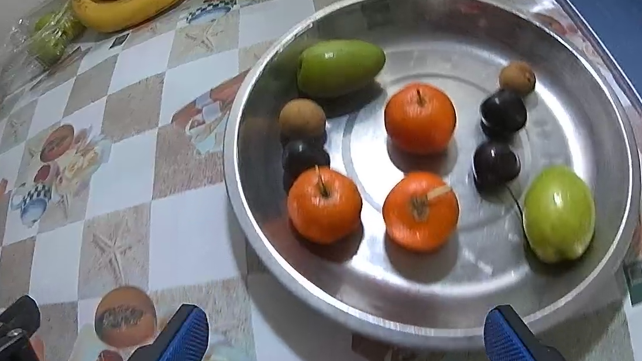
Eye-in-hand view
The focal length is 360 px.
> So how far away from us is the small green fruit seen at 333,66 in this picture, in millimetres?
The camera is 202mm from the small green fruit seen at 333,66.
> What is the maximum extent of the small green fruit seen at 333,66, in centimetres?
About 5.0cm.
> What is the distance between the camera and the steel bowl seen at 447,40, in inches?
I'd estimate 9.2in.
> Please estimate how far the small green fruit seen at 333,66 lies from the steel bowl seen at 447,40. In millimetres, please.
Best guess: 95mm.
